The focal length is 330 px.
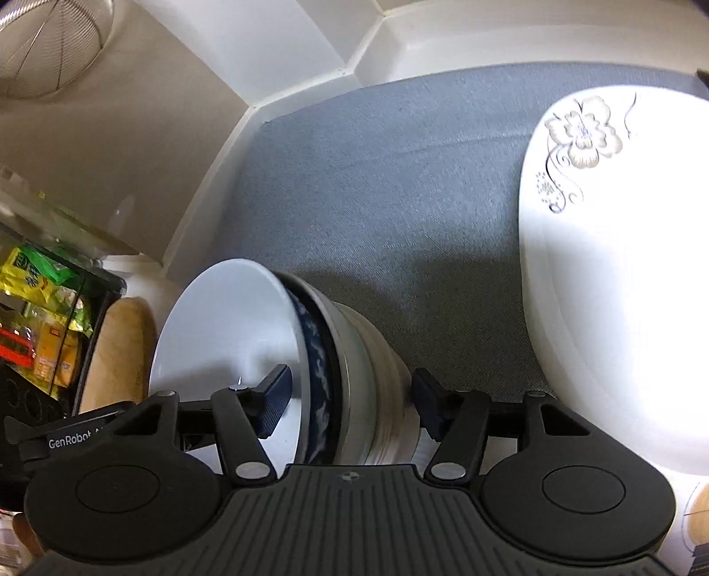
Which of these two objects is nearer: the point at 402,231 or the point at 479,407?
the point at 479,407

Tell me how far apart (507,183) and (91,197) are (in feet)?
1.261

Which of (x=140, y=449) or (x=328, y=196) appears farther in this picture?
(x=328, y=196)

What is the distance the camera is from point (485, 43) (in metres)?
0.278

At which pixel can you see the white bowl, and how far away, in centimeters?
(231,332), 18.0 centimeters

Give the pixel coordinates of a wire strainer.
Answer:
(48, 44)

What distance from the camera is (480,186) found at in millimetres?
217

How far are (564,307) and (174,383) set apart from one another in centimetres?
20.7

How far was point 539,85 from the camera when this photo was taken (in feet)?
0.680

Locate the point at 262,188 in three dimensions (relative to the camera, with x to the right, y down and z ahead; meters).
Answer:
(-0.096, -0.114, 0.333)

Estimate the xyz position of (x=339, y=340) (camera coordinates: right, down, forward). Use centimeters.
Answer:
(-0.5, 1.6, 11.9)

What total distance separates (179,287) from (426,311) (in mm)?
298

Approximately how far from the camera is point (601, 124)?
0.144 m

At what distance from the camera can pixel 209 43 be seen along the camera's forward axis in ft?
0.926

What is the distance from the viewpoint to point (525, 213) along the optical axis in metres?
0.149

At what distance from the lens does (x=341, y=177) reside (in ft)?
0.924

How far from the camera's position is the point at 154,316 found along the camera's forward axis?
39.1 cm

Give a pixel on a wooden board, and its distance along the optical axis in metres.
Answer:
[119, 349], 0.390 metres

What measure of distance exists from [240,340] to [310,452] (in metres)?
0.096

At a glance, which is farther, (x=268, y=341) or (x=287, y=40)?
(x=287, y=40)

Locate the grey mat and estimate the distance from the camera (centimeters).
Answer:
(399, 177), 25.5 centimeters
